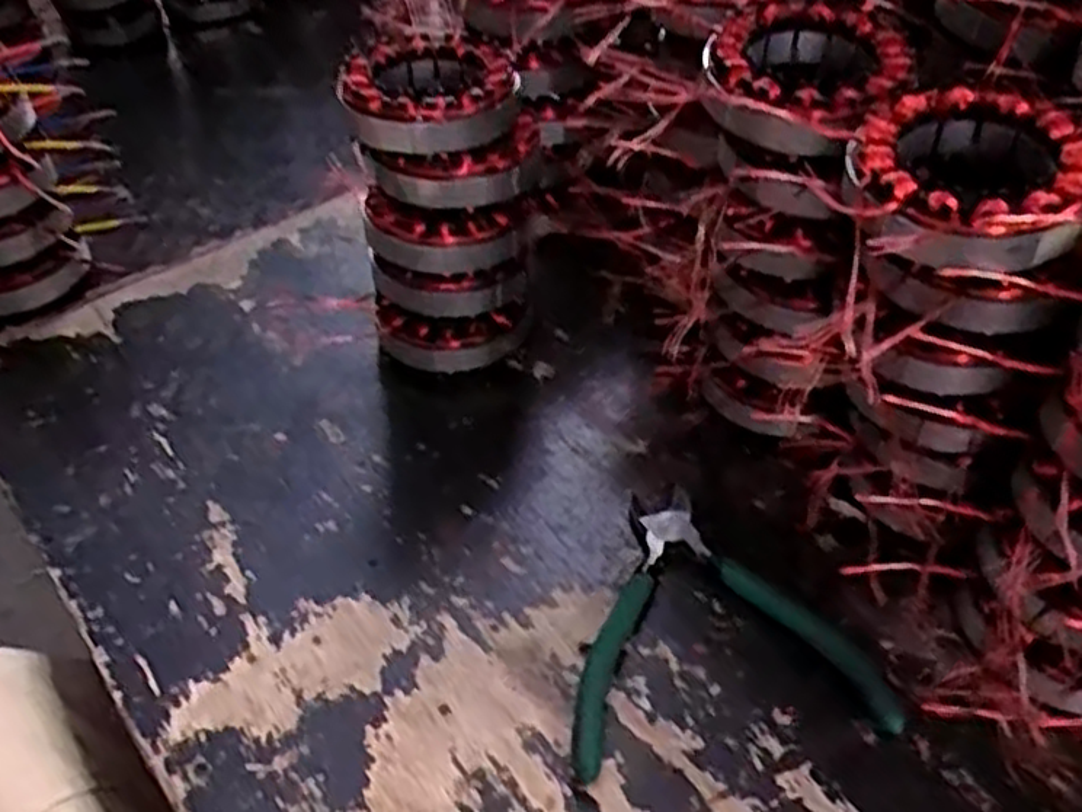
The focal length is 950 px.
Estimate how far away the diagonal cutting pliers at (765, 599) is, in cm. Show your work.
Opposite edges: (573, 706), (903, 708)
Actual size across the view ≈ 14.7 cm
Size in pixels = √((903 - 573)² + (708 - 706)²) = 330 px
Depth = focal length · actual size / size in pixels = 950 · 14.7 / 330 = 42.3 cm
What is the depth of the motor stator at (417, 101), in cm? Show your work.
Opposite edges: (335, 89), (518, 89)
Actual size across the view ≈ 9.1 cm
Size in pixels = 518 - 335 = 183 px
Depth = focal length · actual size / size in pixels = 950 · 9.1 / 183 = 47.2 cm
